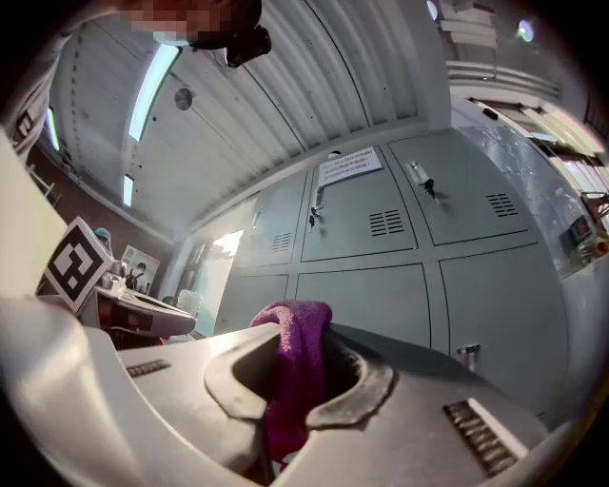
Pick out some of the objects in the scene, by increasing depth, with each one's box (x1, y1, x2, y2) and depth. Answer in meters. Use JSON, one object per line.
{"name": "gray metal locker", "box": [297, 264, 430, 346], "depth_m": 0.215}
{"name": "gray metal locker", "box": [302, 147, 417, 262], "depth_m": 0.326}
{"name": "gray metal locker", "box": [214, 275, 287, 335], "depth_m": 0.404}
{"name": "white paper sign", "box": [318, 147, 383, 187], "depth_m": 0.418}
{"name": "gray metal locker", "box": [234, 170, 306, 268], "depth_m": 0.467}

